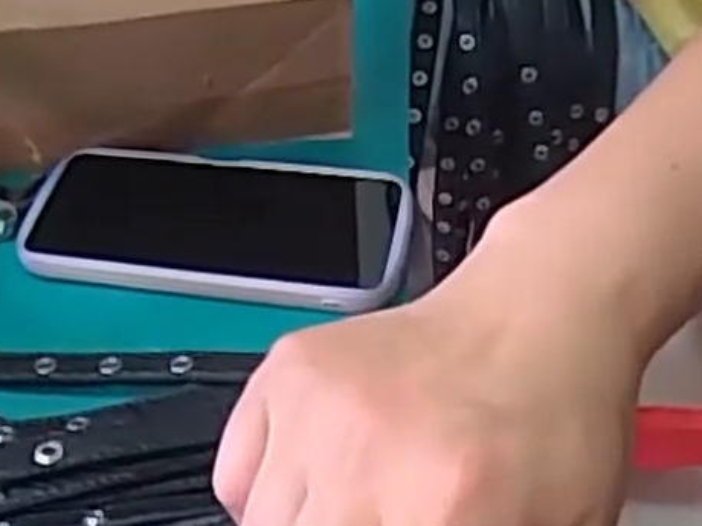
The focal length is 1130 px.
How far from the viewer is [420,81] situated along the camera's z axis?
0.82 meters

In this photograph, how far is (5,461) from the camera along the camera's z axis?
38.5 cm

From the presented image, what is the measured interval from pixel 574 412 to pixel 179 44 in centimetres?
30.1

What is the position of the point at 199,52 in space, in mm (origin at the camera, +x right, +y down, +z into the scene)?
(-68, -94, 498)

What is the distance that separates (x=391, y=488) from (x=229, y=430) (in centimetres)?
5.3

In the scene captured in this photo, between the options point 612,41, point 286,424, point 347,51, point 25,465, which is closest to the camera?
point 286,424

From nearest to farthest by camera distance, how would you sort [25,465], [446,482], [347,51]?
[446,482], [25,465], [347,51]

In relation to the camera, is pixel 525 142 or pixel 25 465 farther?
pixel 525 142

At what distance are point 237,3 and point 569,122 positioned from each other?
0.44 metres

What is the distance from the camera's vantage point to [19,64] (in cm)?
48.7

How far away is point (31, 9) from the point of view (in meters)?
0.46

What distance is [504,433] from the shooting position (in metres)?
0.24

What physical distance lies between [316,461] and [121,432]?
0.599 ft

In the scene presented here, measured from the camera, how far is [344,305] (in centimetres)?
47.6

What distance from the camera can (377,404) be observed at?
0.24m

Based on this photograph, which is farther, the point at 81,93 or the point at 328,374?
the point at 81,93

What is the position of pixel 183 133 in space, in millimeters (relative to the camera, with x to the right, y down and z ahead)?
(-83, -64, 552)

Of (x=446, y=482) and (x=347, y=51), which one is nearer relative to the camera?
(x=446, y=482)

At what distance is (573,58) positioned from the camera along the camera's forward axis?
2.754ft

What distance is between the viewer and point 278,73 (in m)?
0.52

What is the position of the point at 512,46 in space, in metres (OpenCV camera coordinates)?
(0.114, -0.155, 0.817)

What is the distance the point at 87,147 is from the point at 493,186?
39.8 cm

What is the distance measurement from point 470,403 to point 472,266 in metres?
0.06
